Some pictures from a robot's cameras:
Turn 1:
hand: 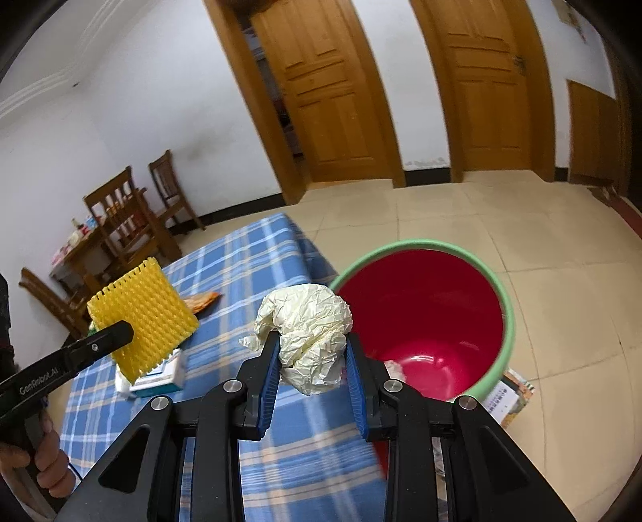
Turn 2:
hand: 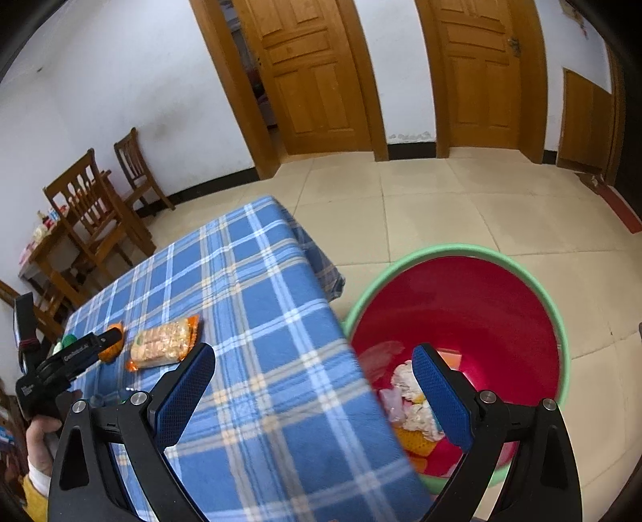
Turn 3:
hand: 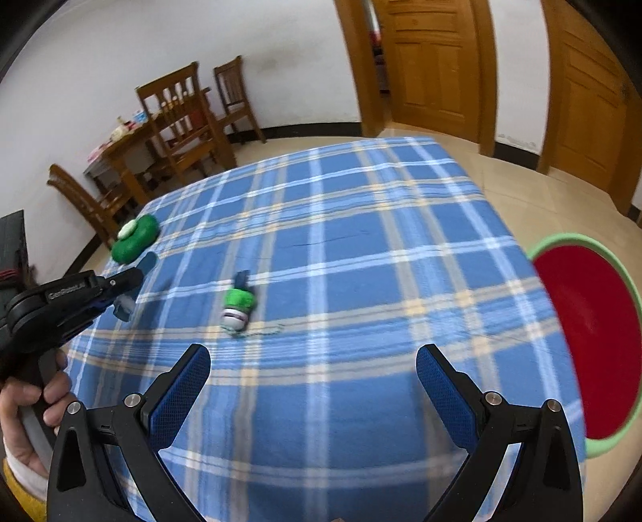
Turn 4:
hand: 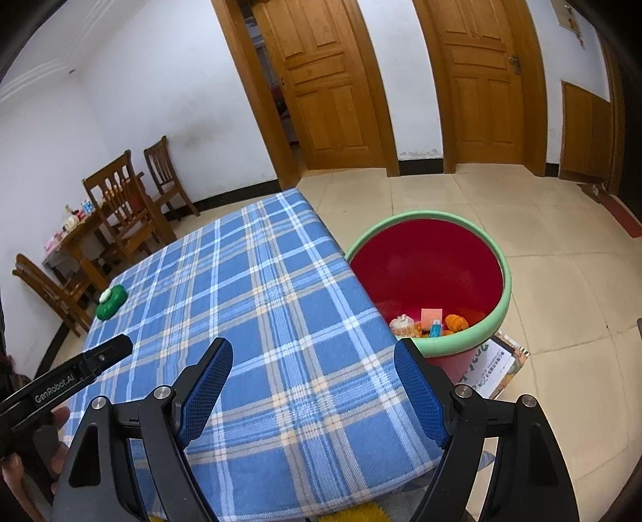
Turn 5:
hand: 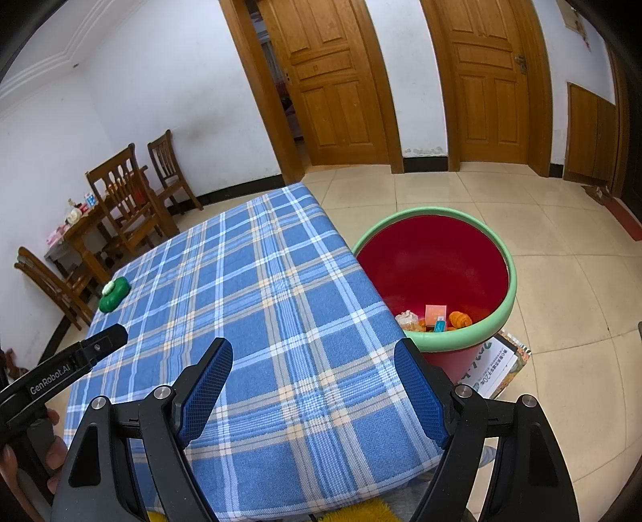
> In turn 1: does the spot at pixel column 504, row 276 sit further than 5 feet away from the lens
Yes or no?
no
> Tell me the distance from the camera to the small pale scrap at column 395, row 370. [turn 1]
approx. 1.4 feet
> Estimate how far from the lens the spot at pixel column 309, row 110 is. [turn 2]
approx. 5.4 feet
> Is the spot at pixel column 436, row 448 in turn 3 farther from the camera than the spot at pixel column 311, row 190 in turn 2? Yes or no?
no
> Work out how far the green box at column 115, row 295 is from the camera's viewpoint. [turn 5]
approx. 1.3 feet
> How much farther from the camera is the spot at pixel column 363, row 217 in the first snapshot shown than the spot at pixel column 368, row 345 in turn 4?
4.3 feet
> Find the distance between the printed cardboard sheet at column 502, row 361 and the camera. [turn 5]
approx. 1.2 feet
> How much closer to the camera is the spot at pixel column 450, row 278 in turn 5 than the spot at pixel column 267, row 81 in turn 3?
3.9 feet
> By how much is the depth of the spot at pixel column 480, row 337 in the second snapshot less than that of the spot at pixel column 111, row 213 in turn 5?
2.8 feet
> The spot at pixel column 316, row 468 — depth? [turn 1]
approx. 0.5 feet
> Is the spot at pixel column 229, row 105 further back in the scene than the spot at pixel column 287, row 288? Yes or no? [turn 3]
yes
